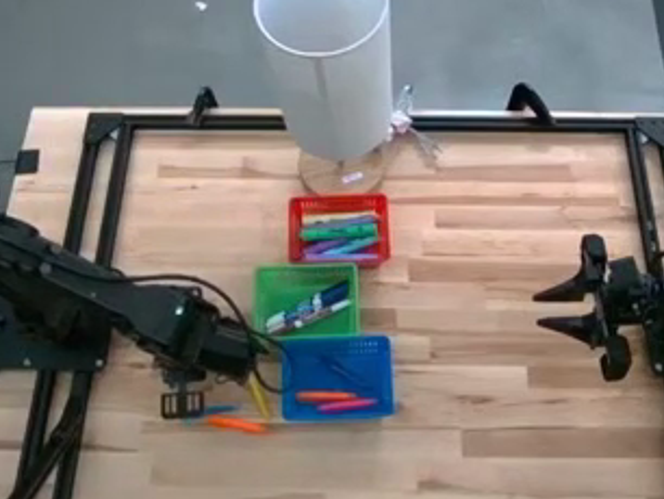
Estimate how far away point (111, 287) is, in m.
0.737
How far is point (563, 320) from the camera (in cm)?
87.4
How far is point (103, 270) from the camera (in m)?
0.732
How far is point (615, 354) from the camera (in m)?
0.820
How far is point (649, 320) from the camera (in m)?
0.866
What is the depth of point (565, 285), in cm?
89.7
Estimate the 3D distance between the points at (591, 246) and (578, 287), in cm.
5.7
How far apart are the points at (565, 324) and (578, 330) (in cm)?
2.6
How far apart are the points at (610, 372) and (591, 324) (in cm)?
6.1
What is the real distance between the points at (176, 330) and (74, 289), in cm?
12.5
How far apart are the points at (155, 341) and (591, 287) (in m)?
0.547
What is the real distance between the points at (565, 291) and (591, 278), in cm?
3.7
